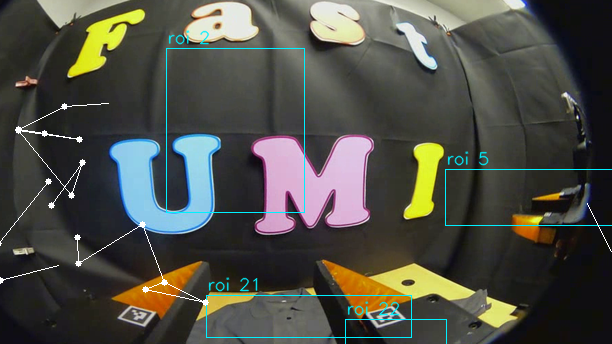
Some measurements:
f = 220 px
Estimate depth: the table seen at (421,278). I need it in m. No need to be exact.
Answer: 0.70 meters.
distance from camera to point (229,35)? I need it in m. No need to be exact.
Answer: 0.53 meters.
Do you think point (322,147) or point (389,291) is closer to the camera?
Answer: Point (389,291).
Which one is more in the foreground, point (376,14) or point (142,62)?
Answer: Point (142,62).
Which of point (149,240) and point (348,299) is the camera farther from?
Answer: Point (149,240).
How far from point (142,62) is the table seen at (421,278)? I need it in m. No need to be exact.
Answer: 1.33 meters.
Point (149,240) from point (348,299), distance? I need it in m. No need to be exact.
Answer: 0.68 meters.
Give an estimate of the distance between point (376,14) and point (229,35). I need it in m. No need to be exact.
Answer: 0.61 meters.
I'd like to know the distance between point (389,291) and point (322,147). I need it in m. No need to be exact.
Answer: 0.54 meters.
